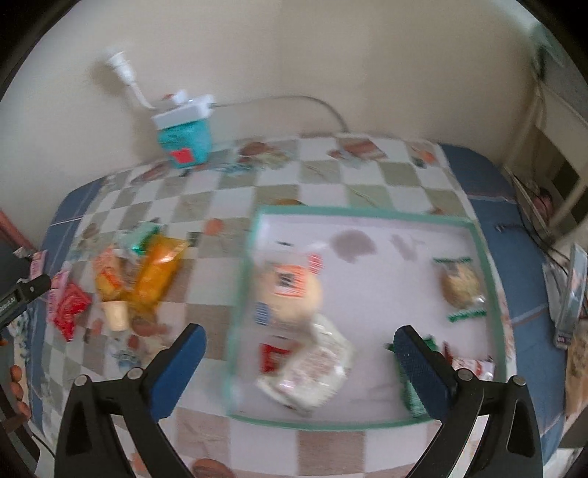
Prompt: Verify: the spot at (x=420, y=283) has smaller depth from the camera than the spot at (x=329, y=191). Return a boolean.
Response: True

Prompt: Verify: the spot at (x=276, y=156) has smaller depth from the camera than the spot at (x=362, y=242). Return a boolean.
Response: False

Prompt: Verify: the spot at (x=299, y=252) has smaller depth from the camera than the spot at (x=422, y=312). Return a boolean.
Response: False

